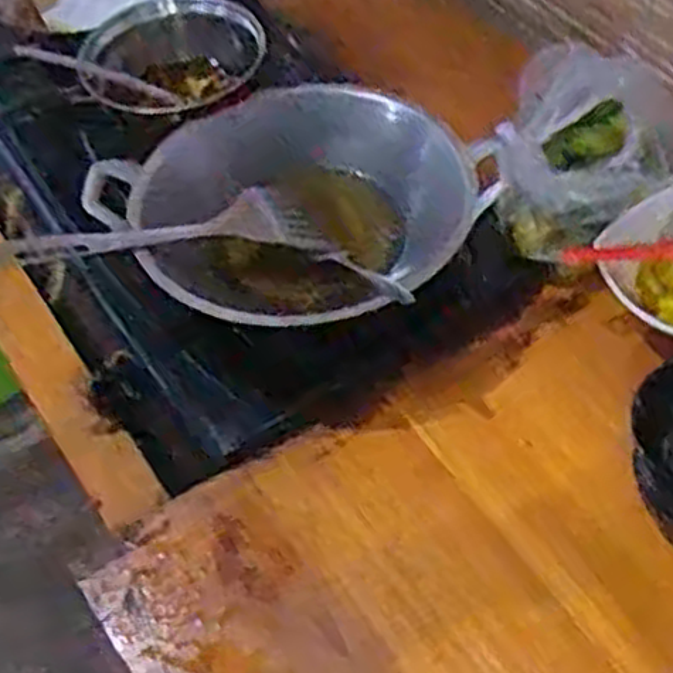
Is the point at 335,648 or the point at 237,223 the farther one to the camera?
the point at 237,223

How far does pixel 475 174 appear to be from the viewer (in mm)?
845

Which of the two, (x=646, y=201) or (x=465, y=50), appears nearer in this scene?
(x=646, y=201)

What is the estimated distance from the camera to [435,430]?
2.546 feet

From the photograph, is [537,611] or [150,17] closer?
[537,611]

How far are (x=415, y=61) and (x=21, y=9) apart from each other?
46.9cm

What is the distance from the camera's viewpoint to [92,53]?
0.982 m

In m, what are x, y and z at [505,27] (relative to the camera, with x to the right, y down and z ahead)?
(0.220, -0.396, 1.273)

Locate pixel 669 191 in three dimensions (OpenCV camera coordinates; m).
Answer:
(0.295, -0.128, 0.846)

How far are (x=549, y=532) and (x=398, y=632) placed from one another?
0.133 meters

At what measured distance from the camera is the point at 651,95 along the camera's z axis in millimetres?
885

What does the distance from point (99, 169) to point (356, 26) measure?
1.703 feet

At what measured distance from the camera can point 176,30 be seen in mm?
971

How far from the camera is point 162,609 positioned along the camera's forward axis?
0.739 meters

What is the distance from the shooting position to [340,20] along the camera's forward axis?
4.079 ft

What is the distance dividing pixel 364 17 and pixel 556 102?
1.510 feet

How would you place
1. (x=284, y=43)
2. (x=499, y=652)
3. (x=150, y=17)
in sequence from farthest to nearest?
(x=284, y=43) > (x=150, y=17) > (x=499, y=652)

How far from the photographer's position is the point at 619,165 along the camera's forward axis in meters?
0.834

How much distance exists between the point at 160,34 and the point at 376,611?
1.904 feet

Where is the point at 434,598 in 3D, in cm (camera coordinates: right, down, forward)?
(7.3, 19.4, 71.2)

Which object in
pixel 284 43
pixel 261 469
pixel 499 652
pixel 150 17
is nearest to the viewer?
pixel 499 652

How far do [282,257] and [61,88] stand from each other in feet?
0.903

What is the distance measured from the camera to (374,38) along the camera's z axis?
1.271 metres
